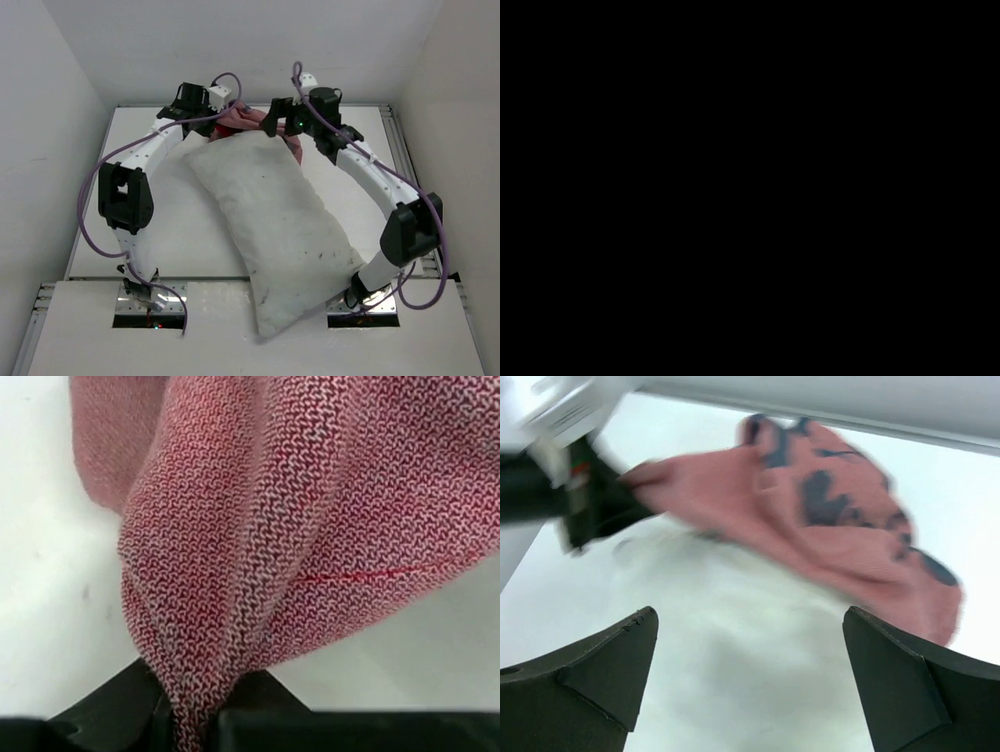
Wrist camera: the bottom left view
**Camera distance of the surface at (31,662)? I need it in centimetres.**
It's roughly 32.2 cm from the lens.

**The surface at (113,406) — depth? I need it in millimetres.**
Its depth is about 242 mm.

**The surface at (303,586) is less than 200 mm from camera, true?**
Yes.

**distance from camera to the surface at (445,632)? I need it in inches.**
It's about 11.3 in away.

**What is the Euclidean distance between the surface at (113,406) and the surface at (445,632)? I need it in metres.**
About 0.201 m.

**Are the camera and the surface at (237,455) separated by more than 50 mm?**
Yes.

